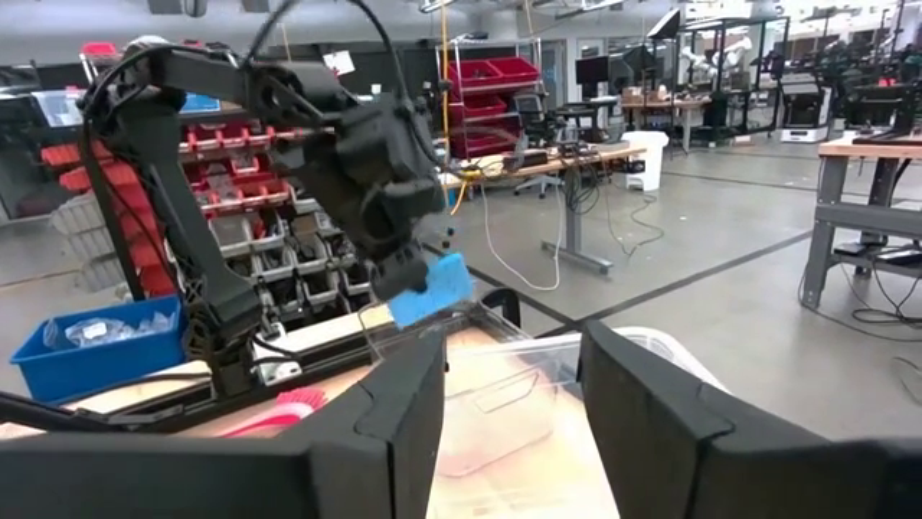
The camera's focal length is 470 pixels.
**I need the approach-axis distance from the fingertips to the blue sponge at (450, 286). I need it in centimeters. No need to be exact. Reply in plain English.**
The fingertips would come level with the blue sponge at (450, 286) after a forward move of 41cm.

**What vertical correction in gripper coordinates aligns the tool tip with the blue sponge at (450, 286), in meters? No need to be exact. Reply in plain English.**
For the arm to point straight at the blue sponge at (450, 286), its up/down shift in the tool frame is 0.16m down.

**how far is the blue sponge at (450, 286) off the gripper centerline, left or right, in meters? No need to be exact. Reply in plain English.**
The side-to-side move that centers the gripper on the blue sponge at (450, 286) is 0.03m to the left.

